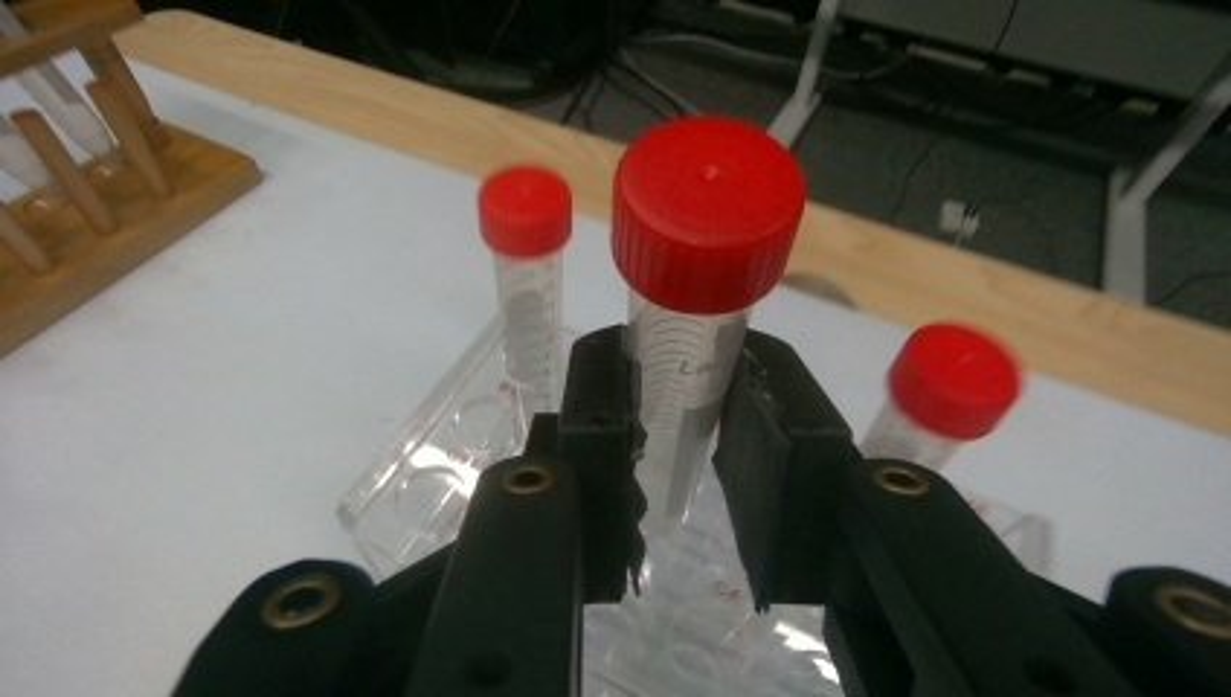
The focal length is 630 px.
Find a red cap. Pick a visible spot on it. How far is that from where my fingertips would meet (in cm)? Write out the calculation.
Where the fingertips would meet: pixel (664, 384), depth ≈ 11.2 cm
Red cap: pixel (706, 201), depth ≈ 5.4 cm
Ahead = object depth - fingertip depth = 5.4 - 11.2 = -5.8 cm
Right of the fingertips ≈ -0.1 cm
Down from the fingertips ≈ -1.9 cm
Distance = √(ahead² + right² + down²) = √((-5.8)² + (-0.1)² + (-1.9)²) = 6.1 cm
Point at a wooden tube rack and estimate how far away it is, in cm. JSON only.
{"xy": [91, 225], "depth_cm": 27.8}
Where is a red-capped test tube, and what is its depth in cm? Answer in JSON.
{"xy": [524, 193], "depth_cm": 13.7}
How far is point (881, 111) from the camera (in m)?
1.610
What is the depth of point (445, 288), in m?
0.294
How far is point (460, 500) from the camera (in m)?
0.154
